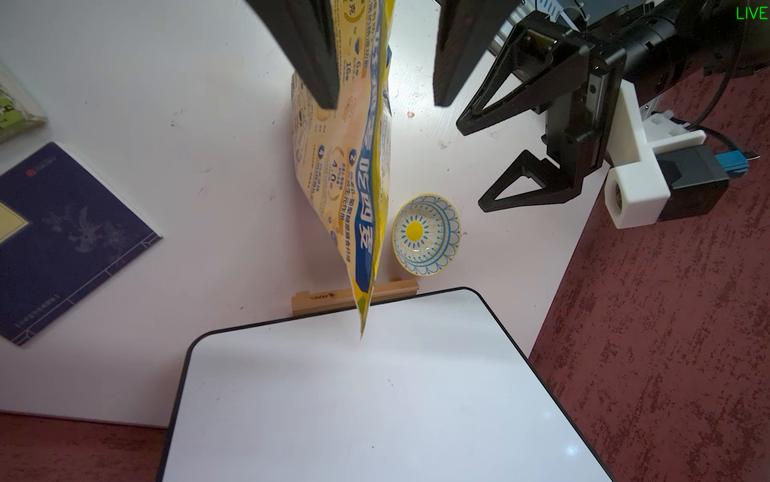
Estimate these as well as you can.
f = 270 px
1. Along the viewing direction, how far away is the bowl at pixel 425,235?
about 18.5 inches
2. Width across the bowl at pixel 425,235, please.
about 4.4 inches
